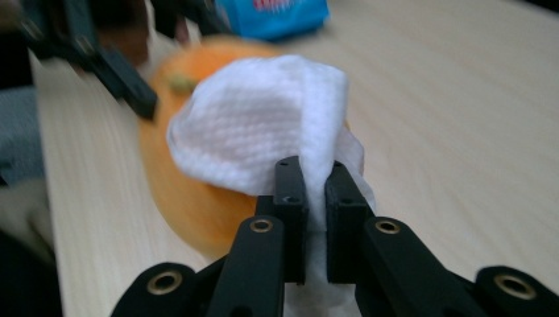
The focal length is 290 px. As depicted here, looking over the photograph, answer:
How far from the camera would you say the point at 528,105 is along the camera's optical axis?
269 mm

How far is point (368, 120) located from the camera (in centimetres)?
26.0

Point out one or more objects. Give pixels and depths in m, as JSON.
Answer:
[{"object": "white wipe", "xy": [264, 130], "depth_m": 0.103}]

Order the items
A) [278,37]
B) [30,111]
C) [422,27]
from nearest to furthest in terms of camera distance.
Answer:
[278,37]
[422,27]
[30,111]

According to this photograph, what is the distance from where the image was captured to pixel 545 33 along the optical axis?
349 mm

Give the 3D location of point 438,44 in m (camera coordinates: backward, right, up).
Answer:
(-0.339, 0.189, 0.136)

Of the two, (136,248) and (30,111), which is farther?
(30,111)

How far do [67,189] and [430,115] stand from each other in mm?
312

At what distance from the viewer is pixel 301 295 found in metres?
0.083

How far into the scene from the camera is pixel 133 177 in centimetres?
22.6

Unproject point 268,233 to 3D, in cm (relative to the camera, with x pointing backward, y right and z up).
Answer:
(-6.5, -0.3, -1.7)

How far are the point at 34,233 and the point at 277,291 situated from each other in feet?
1.116

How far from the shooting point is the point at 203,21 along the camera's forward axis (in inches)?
7.20

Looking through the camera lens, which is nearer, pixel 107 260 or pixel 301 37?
pixel 107 260

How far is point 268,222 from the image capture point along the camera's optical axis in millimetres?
69

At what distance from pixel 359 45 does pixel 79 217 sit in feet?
1.070

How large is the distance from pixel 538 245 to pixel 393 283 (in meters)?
0.202

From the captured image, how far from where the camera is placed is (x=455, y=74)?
0.987 feet
